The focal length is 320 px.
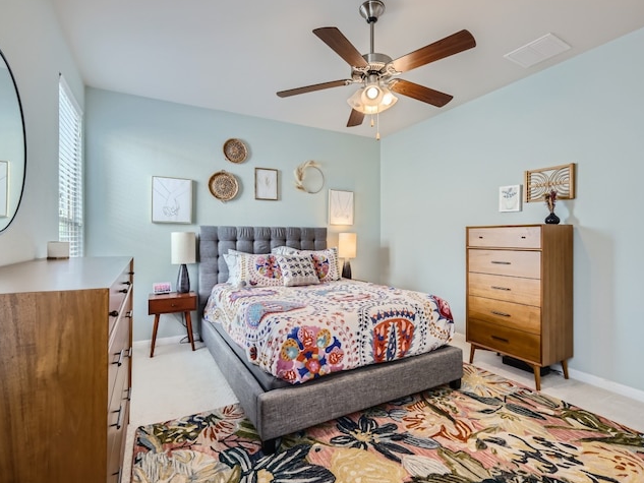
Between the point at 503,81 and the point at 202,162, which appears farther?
the point at 202,162

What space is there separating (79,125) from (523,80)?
174 inches

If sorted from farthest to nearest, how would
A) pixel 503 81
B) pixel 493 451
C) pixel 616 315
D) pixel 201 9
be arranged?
pixel 503 81 → pixel 616 315 → pixel 201 9 → pixel 493 451

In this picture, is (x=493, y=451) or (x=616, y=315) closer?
(x=493, y=451)

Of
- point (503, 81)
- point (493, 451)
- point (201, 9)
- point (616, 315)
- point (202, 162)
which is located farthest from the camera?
point (202, 162)

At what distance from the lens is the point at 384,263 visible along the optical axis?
16.7 ft

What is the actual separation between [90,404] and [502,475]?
6.29 feet

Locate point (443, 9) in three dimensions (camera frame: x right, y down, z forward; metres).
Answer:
(0.82, -1.56, 2.17)

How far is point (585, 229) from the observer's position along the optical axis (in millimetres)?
2774

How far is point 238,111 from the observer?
4.00 metres

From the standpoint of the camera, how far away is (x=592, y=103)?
2.71 m

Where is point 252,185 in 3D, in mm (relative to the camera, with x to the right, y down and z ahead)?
(-897, -725, 4184)

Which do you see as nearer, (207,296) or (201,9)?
(201,9)

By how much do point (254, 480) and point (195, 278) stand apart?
103 inches

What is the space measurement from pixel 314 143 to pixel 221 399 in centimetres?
342

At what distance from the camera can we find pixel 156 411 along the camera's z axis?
7.53 ft

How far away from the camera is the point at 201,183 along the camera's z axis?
390 centimetres

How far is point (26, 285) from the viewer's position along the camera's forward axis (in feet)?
2.92

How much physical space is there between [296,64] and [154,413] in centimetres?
301

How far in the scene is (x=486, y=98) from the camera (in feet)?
11.6

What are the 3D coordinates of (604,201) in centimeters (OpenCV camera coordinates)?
(232, -33, 265)

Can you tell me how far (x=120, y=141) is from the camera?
3517 millimetres

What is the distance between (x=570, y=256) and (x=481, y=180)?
120 centimetres
